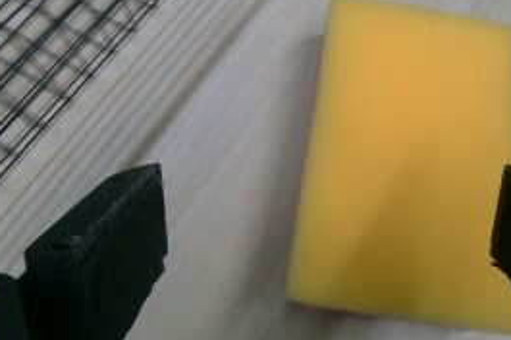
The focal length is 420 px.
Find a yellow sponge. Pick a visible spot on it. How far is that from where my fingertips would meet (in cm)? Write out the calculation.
Where the fingertips would meet: pixel (328, 186), depth ≈ 11.4 cm
Yellow sponge: pixel (413, 136), depth ≈ 14.0 cm
Ahead = object depth - fingertip depth = 14.0 - 11.4 = 2.6 cm
Right of the fingertips ≈ 3.1 cm
Down from the fingertips ≈ -1.5 cm
Distance = sqrt(ahead^2 + right^2 + down^2) = sqrt(2.6^2 + 3.1^2 + (-1.5)^2) = 4.3 cm
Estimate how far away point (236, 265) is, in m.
0.150
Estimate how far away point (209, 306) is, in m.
0.145
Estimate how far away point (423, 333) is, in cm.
14.7
